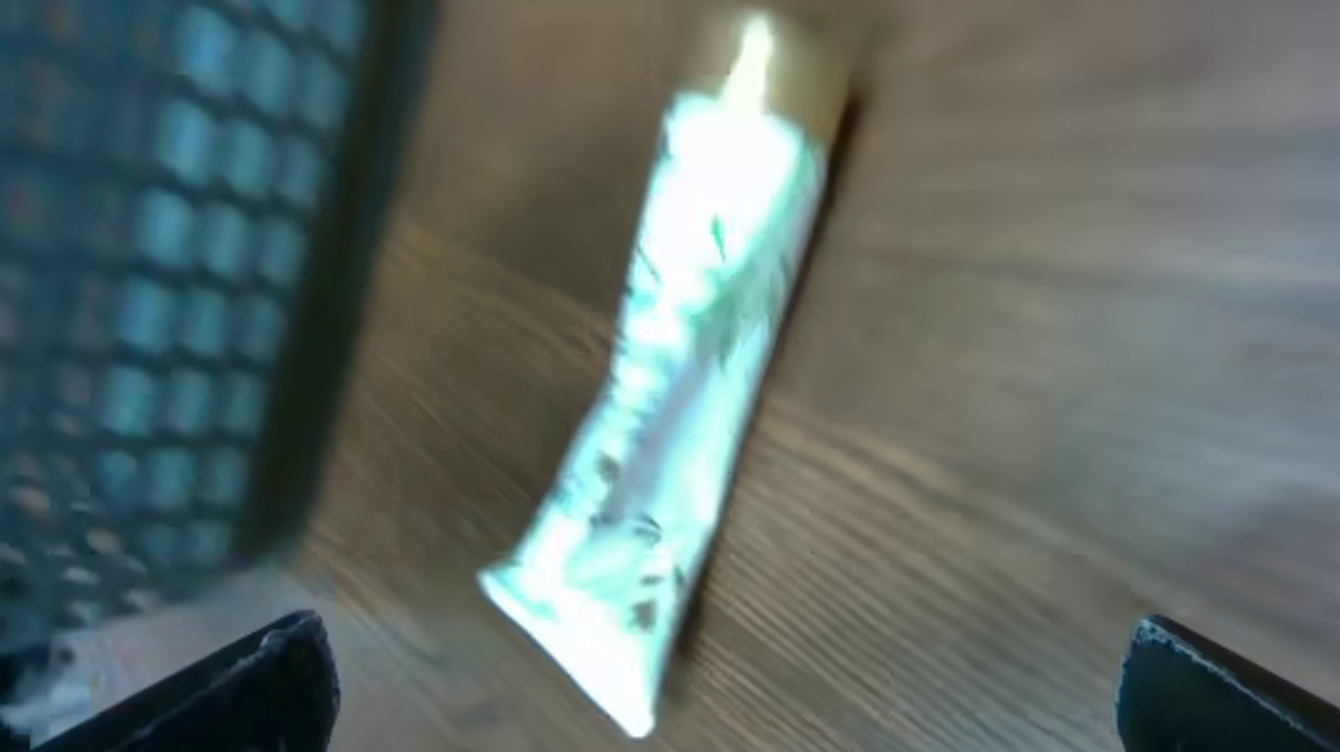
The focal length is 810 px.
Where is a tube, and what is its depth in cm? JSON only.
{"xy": [678, 390], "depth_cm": 24.1}
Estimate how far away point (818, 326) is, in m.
0.258
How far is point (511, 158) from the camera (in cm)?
36.3
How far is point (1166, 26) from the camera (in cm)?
20.6
